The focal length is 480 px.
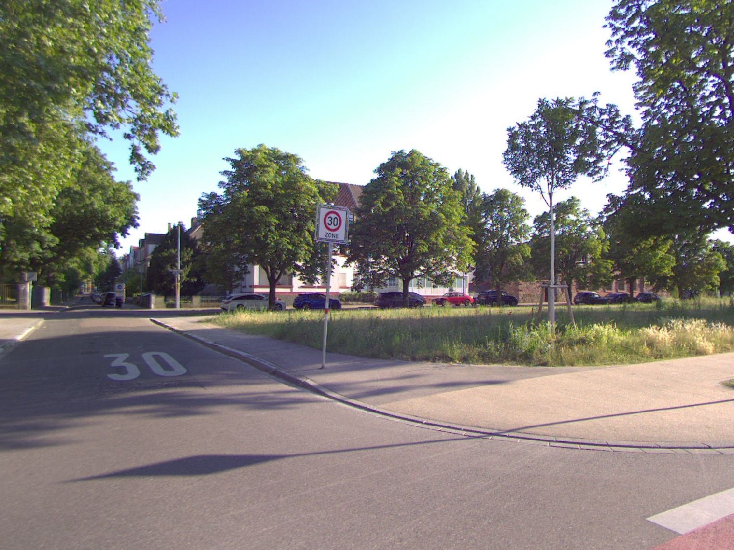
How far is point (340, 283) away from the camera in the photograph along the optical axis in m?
52.4

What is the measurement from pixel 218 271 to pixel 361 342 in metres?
21.6

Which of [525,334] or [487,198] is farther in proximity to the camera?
[487,198]

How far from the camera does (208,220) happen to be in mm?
29522

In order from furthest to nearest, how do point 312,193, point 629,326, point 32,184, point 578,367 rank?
point 312,193, point 32,184, point 629,326, point 578,367

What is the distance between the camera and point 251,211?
1183 inches

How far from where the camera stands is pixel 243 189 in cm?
2964

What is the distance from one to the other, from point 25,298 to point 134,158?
3185 centimetres

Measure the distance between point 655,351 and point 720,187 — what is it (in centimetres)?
1265

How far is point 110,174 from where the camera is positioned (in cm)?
4837

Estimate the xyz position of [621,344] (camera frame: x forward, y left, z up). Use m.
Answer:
(10.62, -5.85, -1.53)

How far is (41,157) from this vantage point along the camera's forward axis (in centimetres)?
1772

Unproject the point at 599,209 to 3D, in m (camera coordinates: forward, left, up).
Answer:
(16.52, -8.23, 2.24)

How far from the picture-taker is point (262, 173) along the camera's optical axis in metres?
30.5

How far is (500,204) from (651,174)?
23837mm

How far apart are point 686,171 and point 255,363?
16.5 m

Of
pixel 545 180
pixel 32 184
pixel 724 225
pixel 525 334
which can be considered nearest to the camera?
pixel 525 334

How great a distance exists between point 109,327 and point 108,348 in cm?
571

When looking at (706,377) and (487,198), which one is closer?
(706,377)

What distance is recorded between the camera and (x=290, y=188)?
1221 inches

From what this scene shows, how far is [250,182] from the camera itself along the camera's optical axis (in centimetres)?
3428

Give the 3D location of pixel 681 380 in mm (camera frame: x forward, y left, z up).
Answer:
(7234, -4948, -1602)

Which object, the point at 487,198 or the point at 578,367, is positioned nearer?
the point at 578,367
